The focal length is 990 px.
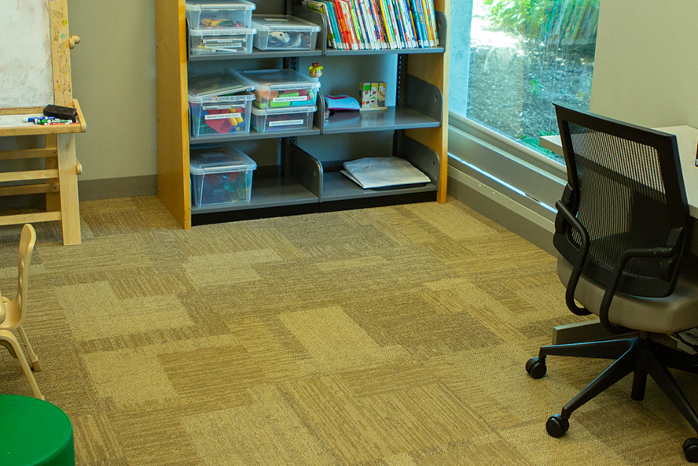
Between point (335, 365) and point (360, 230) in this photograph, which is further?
point (360, 230)

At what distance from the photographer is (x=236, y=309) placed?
3.84m

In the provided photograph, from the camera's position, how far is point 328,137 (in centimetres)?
538

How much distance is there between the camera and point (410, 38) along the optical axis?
4.89 m

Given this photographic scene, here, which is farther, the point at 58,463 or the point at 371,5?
the point at 371,5

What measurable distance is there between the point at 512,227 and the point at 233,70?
5.23ft

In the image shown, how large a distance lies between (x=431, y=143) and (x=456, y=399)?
7.40 feet

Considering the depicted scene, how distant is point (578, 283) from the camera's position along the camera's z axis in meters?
2.98

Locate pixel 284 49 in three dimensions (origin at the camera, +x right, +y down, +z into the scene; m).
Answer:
(-0.30, -0.88, 4.72)

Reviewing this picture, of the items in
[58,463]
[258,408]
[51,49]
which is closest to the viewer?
[58,463]

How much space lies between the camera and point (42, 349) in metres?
3.50

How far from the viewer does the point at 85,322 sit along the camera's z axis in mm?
3707

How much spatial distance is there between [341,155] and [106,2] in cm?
146

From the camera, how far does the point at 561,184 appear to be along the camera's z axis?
4418 mm

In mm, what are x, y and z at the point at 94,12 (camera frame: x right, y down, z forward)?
(-1207, -1053, 4785)

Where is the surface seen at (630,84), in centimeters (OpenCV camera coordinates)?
(112, -59, 384)

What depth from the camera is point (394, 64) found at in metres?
5.33

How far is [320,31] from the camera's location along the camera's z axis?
4737 millimetres

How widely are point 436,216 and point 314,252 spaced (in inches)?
31.4

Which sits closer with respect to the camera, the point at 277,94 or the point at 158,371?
the point at 158,371

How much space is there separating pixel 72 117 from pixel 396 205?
167cm

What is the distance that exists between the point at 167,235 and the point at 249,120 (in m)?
0.67

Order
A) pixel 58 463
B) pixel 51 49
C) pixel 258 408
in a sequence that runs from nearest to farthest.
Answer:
pixel 58 463 → pixel 258 408 → pixel 51 49
